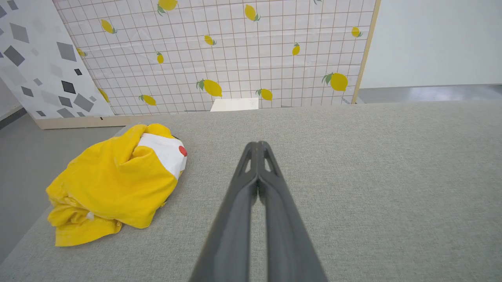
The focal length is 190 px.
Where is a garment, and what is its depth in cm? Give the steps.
Position in the image: (113, 183)
Edges: (106, 140), (127, 225)
Size in pixels = √((127 - 106)² + (225 - 140)²) = 88 px
Physical size ≈ 11.4 cm
Distance from the camera = focal length × physical size / size in pixels = 190 × 11.4 / 88 = 24.6 cm
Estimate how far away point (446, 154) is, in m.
0.271
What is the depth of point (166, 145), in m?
0.261
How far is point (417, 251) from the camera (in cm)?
17.9
